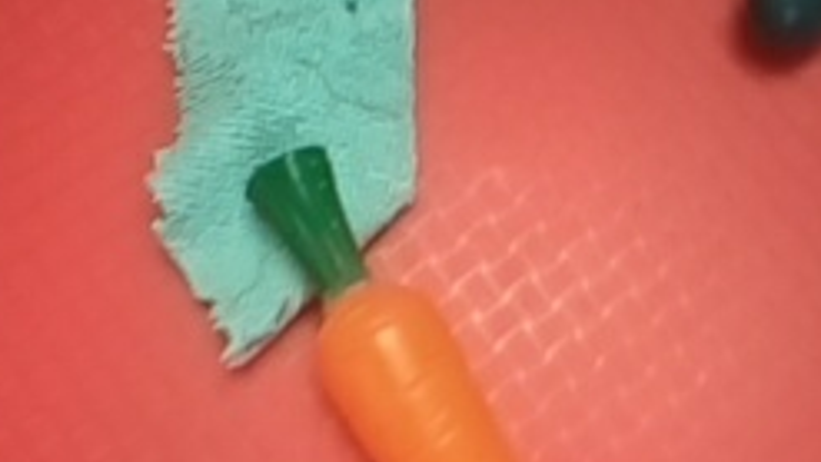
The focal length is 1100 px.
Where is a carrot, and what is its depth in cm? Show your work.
Location: (397, 380)
Edge pixels: (372, 460), (481, 396)
Apparent size = √((481 − 372)² + (460 − 396)²) = 126 px
Real size ≈ 2.6 cm
Distance = focal length × real size / apparent size = 1100 × 2.6 / 126 = 22.7 cm
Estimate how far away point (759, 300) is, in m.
0.255
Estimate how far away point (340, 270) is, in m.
0.230
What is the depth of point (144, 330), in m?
0.245
